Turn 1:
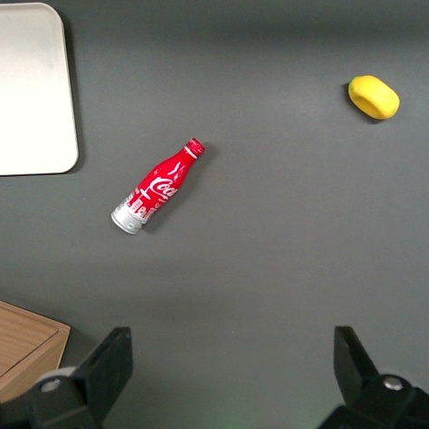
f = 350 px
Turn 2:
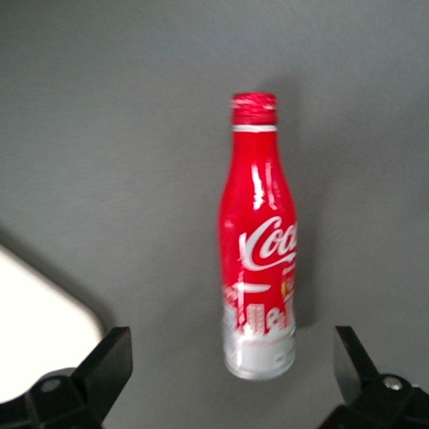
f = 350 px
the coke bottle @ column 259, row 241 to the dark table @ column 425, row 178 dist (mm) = 133
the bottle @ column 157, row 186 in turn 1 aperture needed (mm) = 51
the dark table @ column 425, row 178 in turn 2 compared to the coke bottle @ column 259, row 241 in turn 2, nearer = coke bottle
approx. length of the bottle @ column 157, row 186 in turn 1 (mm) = 193
